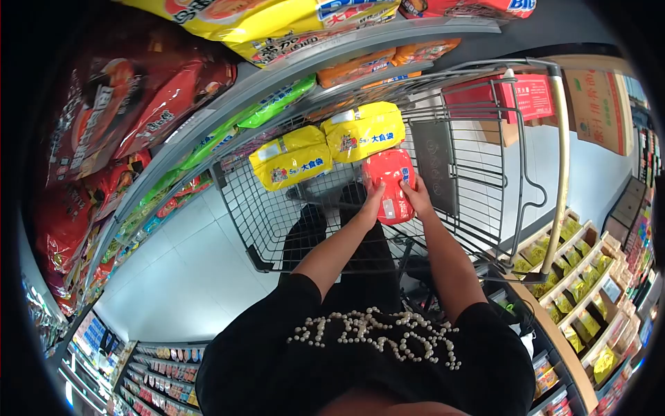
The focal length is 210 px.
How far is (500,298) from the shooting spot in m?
1.223

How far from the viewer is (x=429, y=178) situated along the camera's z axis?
589 mm

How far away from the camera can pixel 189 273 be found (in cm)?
161.2

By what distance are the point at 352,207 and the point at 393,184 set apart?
0.779ft

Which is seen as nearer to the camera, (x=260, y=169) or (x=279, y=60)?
(x=279, y=60)

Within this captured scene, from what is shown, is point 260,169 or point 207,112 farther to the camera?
point 260,169

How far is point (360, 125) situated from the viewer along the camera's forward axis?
54.8 cm

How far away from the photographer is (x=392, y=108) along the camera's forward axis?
52.5 centimetres

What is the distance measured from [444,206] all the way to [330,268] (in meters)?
0.380

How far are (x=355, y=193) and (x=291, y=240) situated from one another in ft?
0.974

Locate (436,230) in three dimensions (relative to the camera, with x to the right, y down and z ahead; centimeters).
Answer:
(22.3, 1.8, 47.8)

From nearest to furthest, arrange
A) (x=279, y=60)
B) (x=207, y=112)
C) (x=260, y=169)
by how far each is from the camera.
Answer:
(x=279, y=60) < (x=207, y=112) < (x=260, y=169)

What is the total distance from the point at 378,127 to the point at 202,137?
44.9 cm

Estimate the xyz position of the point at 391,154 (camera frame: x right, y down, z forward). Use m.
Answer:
(0.139, -0.197, 0.580)

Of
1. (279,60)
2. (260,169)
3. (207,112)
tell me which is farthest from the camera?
(260,169)

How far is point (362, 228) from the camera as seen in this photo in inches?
21.06

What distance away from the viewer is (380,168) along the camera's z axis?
605 millimetres

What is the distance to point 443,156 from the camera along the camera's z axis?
491 mm

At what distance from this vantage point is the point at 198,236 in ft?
4.619

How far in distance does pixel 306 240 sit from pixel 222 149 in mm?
430

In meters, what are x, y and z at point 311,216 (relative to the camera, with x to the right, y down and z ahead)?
(-0.125, -0.026, 0.827)

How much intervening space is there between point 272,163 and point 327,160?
158 millimetres
